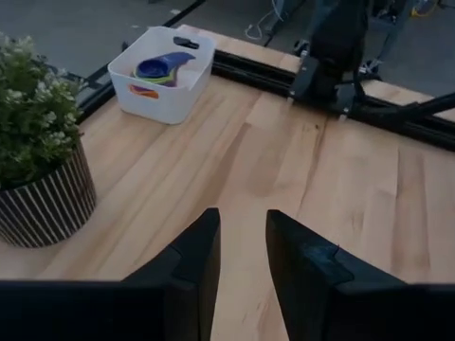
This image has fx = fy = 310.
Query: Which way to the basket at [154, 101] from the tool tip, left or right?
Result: left
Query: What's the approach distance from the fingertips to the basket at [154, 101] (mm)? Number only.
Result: 427
